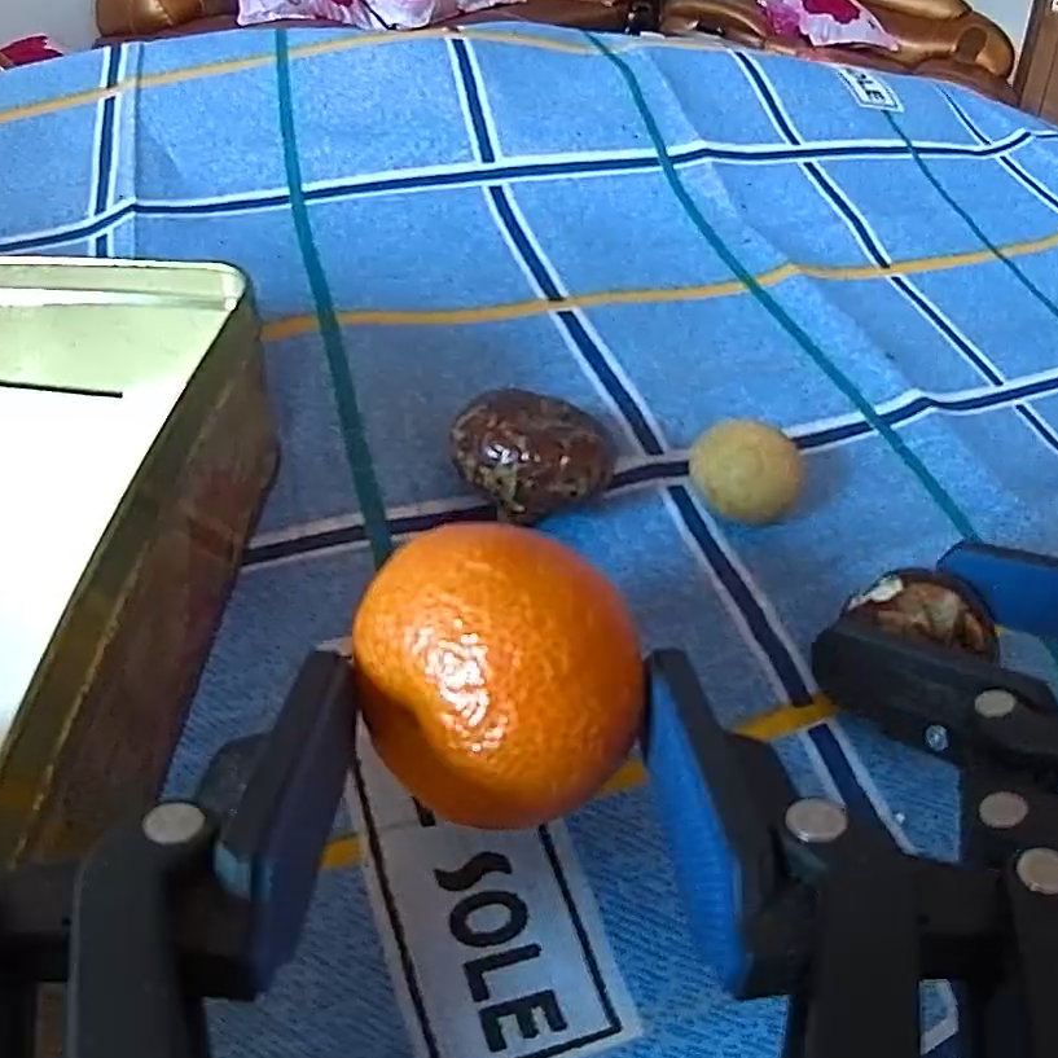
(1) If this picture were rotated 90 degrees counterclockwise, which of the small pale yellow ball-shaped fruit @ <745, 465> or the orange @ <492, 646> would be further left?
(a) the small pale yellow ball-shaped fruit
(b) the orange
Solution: a
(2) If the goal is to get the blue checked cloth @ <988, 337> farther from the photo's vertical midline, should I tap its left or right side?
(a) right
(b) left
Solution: b
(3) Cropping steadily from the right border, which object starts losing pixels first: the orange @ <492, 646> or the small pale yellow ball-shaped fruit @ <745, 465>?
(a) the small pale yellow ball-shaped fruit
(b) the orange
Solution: a
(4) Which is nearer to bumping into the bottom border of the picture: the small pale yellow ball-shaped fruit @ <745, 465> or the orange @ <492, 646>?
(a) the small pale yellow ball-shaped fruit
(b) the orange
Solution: b
